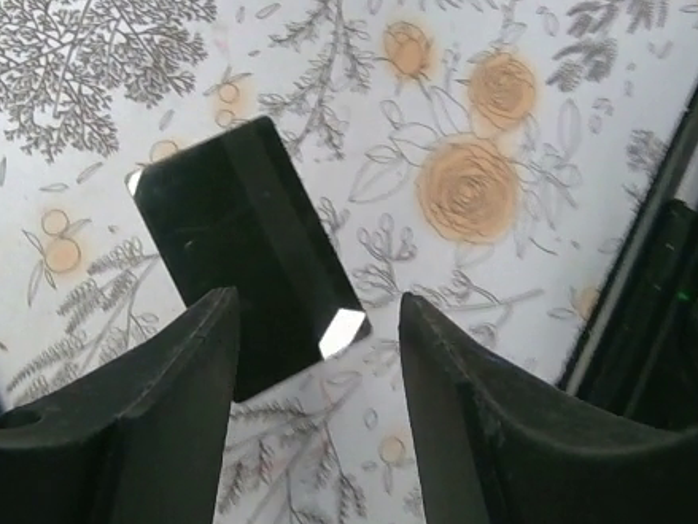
distance from camera to the spot at pixel x=245, y=315 - 211 mm.
depth order the spot at pixel x=528, y=145 vs the spot at pixel x=112, y=191 - farther - The spot at pixel x=528, y=145.
viewer distance to the spot at pixel x=520, y=0 - 235 mm.
closer to viewer the spot at pixel x=271, y=370 vs the spot at pixel x=417, y=350 - The spot at pixel x=417, y=350.
the spot at pixel x=426, y=104 distance from viewpoint - 226 mm.
the spot at pixel x=520, y=0 ↔ the spot at pixel x=417, y=350 distance - 170 mm.
line length the spot at pixel x=426, y=104 to the spot at pixel x=245, y=315 - 100 mm.
